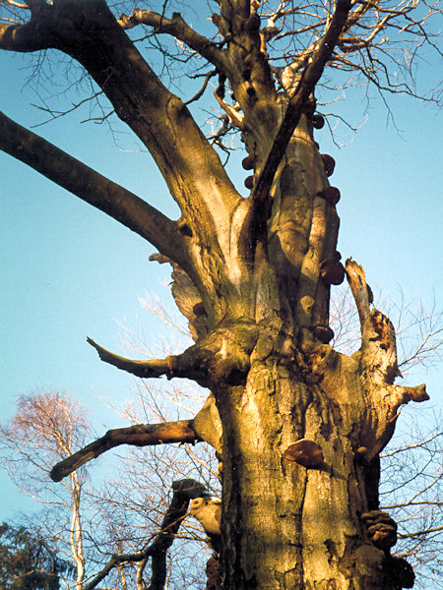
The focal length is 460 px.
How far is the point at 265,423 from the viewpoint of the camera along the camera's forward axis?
2.15m

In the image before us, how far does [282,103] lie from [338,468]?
3.07 metres

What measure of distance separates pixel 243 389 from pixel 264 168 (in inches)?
46.0

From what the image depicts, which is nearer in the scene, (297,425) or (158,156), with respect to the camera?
(297,425)

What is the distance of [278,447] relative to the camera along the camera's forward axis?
2.07 m

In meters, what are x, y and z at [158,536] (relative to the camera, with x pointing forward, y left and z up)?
(3.96, 0.54, -2.06)

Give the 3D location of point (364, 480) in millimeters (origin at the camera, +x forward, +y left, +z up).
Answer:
(2230, -688, -891)

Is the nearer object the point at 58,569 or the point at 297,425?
the point at 297,425

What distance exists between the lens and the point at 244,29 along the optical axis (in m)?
4.20

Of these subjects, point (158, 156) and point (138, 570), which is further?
point (138, 570)

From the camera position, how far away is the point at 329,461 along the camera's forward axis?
2.10 metres

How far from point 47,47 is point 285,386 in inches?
108

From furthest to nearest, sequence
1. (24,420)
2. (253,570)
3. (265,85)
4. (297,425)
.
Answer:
(24,420), (265,85), (297,425), (253,570)

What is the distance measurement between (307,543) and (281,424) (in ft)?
1.62

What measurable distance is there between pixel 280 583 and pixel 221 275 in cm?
158

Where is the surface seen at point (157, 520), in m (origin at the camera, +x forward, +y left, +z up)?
(4.87, 0.68, -2.37)

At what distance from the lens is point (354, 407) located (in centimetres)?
238

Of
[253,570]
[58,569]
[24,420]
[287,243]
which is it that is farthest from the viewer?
[24,420]

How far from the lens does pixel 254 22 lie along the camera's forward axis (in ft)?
13.9

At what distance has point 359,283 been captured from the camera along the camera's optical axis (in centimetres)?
307

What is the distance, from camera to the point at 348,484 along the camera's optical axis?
2.09m

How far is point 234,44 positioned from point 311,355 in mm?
3121

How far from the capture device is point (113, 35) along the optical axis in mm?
3100
